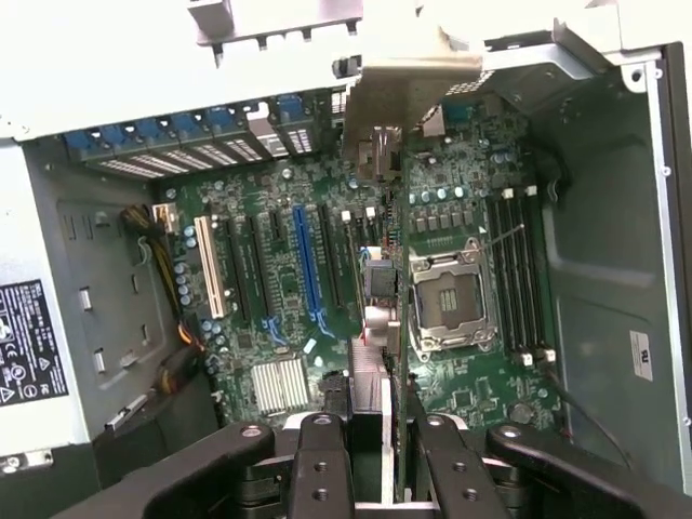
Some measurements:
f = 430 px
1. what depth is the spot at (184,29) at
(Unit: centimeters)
36.7 cm
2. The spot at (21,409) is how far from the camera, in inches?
9.0 in
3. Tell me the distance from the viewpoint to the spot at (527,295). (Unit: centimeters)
37.3 cm
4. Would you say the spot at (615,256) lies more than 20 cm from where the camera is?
Yes
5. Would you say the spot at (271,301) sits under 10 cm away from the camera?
No
